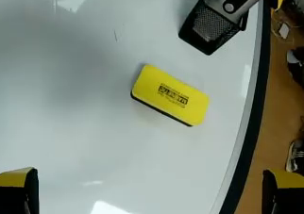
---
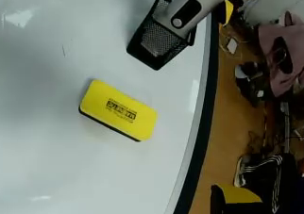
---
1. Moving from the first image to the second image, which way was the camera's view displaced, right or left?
right
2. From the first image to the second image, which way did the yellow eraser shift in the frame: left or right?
left
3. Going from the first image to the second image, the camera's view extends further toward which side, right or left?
right
